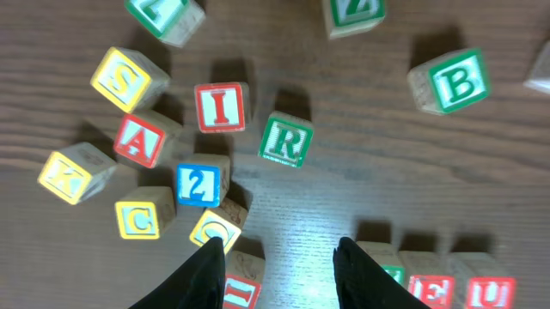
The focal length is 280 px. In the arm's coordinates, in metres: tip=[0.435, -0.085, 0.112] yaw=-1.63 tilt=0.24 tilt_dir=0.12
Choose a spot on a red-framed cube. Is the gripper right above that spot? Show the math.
Red-framed cube: at (220, 98)
Spot straight below the gripper: (283, 164)
Error right in the image ≈ -0.039 m
Error up in the image ≈ 0.049 m
Image right, in the arm's axes = (cos(yaw), sin(yaw)) = (cos(-1.63), sin(-1.63)) = (-0.059, -0.998)
Image up, in the arm's axes = (-sin(yaw), cos(yaw)) = (0.998, -0.059)
Move = error right × image right + error up × image up = -0.039 × (-0.059, -0.998) + 0.049 × (0.998, -0.059) = (0.051, 0.036) m
Target = tip + move = (0.435, -0.085) + (0.051, 0.036) = (0.486, -0.049) m
Length of the move = √(0.051² + 0.036²) = 0.062 m
Lined up (within 0.02 m)? 0.062 ≥ 0.02, so no
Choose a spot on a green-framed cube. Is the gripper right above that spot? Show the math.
Green-framed cube: at (170, 17)
Spot straight below the gripper: (283, 164)
Error right in the image ≈ -0.068 m
Error up in the image ≈ 0.096 m
Image right, in the arm's axes = (cos(yaw), sin(yaw)) = (cos(-1.63), sin(-1.63)) = (-0.059, -0.998)
Image up, in the arm's axes = (-sin(yaw), cos(yaw)) = (0.998, -0.059)
Move = error right × image right + error up × image up = -0.068 × (-0.059, -0.998) + 0.096 × (0.998, -0.059) = (0.100, 0.062) m
Target = tip + move = (0.435, -0.085) + (0.100, 0.062) = (0.535, -0.023) m
Length of the move = √(0.100² + 0.062²) = 0.118 m
Lined up (within 0.02 m)? 0.118 ≥ 0.02, so no
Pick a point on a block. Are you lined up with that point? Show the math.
Block: at (79, 168)
Spot straight below the gripper: (283, 164)
Error right in the image ≈ -0.141 m
Error up in the image ≈ 0.001 m
Image right, in the arm's axes = (cos(yaw), sin(yaw)) = (cos(-1.63), sin(-1.63)) = (-0.059, -0.998)
Image up, in the arm's axes = (-sin(yaw), cos(yaw)) = (0.998, -0.059)
Move = error right × image right + error up × image up = -0.141 × (-0.059, -0.998) + 0.001 × (0.998, -0.059) = (0.009, 0.141) m
Target = tip + move = (0.435, -0.085) + (0.009, 0.141) = (0.444, 0.056) m
Length of the move = √(0.009² + 0.141²) = 0.141 m
Lined up (within 0.02 m)? 0.141 ≥ 0.02, so no
